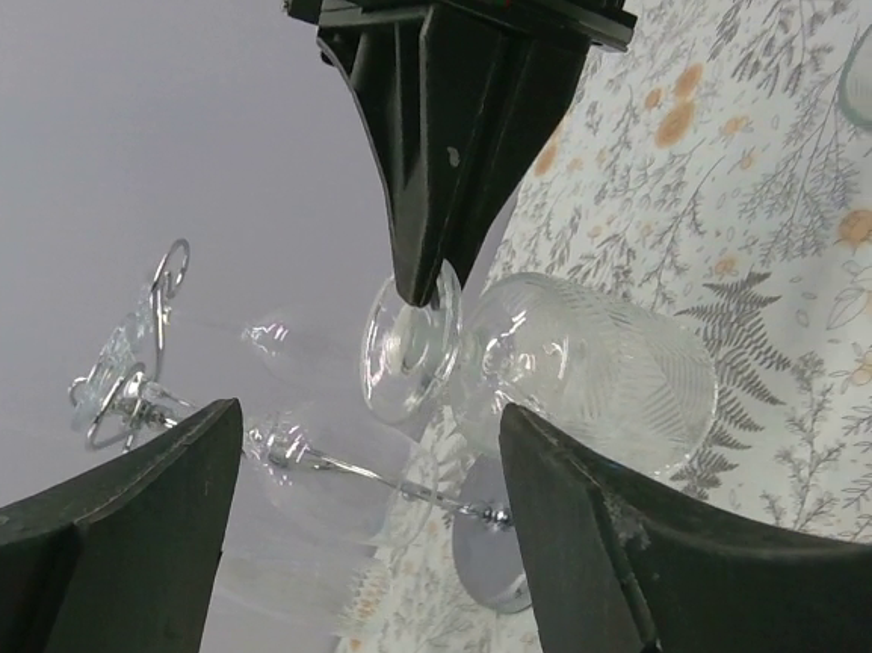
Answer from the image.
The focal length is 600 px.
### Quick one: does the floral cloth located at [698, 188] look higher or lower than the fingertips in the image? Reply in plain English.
In the image, the floral cloth located at [698, 188] appears higher than the fingertips.

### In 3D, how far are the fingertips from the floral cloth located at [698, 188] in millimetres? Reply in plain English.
Looks like 404 millimetres.

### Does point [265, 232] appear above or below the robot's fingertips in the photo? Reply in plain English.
Point [265, 232] appears above the robot's fingertips in the photo.

